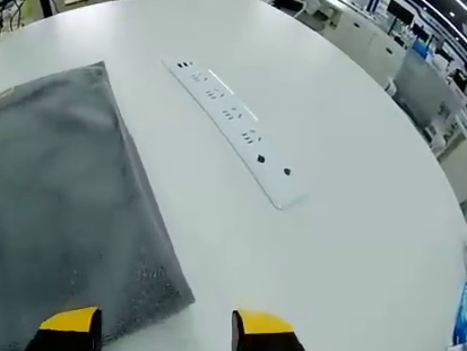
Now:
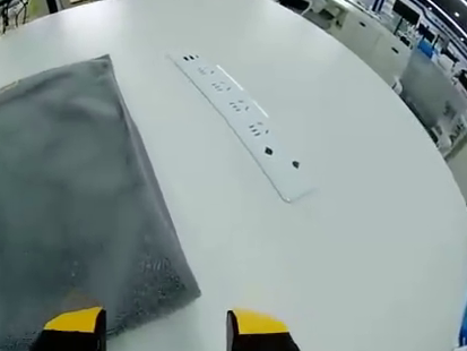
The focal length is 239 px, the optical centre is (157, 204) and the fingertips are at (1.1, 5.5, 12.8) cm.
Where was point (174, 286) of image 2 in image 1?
[169, 293]
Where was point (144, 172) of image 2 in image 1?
[139, 183]
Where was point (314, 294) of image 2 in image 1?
[307, 298]
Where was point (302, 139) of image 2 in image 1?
[296, 144]
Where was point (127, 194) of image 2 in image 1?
[123, 205]
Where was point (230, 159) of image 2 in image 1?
[222, 167]
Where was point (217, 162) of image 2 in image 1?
[210, 171]
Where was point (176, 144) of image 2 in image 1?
[170, 154]
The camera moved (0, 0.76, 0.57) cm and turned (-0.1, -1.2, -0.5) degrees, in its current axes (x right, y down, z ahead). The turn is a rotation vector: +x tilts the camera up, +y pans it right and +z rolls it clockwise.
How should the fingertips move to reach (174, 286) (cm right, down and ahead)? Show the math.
Match in image 1: (169, 293)
Lens distortion: small
Without the rotation = (169, 293) rotated by (0.1, 1.2, 0.5) degrees = (173, 293)
Shift in y = 293 - 286 = 7 px, too small to triangulate
Depth by eye ~ 17.2 cm
Right of the camera ~ 1.3 cm
Down from the camera ~ 6.2 cm
Offset = (right, down, depth) - fingertips = (1.3, 6.2, 17.2) - (1.1, 5.5, 12.8) = (0.2, 0.7, 4.4) cm
Between the fingers? no
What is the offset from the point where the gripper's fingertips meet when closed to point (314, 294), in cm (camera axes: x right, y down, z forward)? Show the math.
Match in image 1: (307, 298)
Lens distortion: too large to triangulate
Depth by eye ~ 16.3 cm
Right of the camera ~ 13.7 cm
Down from the camera ~ 7.9 cm
Offset = (right, down, depth) - fingertips = (13.7, 7.9, 16.3) - (1.1, 5.5, 12.8) = (12.6, 2.4, 3.5) cm
Between the fingers? no
